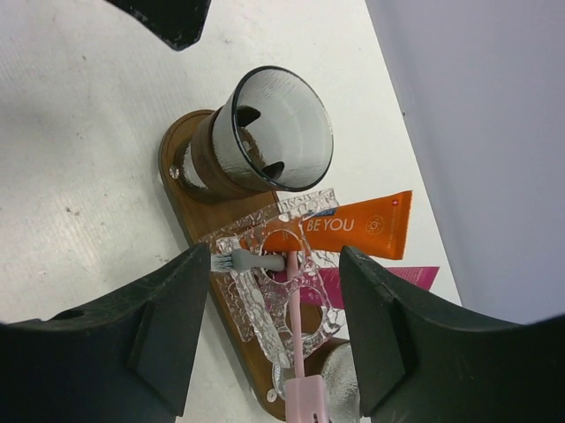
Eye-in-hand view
Query: the spot at pixel (x=51, y=122) vs the spot at pixel (x=558, y=306), which is further away
Use a full sentence.
Result: Of the spot at pixel (x=51, y=122) and the spot at pixel (x=558, y=306), the more remote from the camera is the spot at pixel (x=558, y=306).
Query: If I drew a straight line from the spot at pixel (x=401, y=315) to the spot at pixel (x=51, y=122), how long would it be? Give it in inches. A rough figure will do. Use a full sentence.
Result: Measured point to point, the spot at pixel (x=401, y=315) and the spot at pixel (x=51, y=122) are 11 inches apart.
Query: Work out whether the spot at pixel (x=401, y=315) or the spot at pixel (x=205, y=48) is the more distant one. Use a full sentence.
Result: Of the spot at pixel (x=401, y=315) and the spot at pixel (x=205, y=48), the one farther from the camera is the spot at pixel (x=205, y=48).
Query: Report the depth value at the spot at pixel (x=195, y=175). Give it in inches. A rough figure will do. Use a full sentence.
Result: The depth at the spot at pixel (x=195, y=175) is 10 inches.
Query: How far back from the lens is the spot at pixel (x=208, y=98)? Give it in inches. A rough figure will do. Use a full sentence.
Result: From where the picture was taken, the spot at pixel (x=208, y=98) is about 14 inches away.
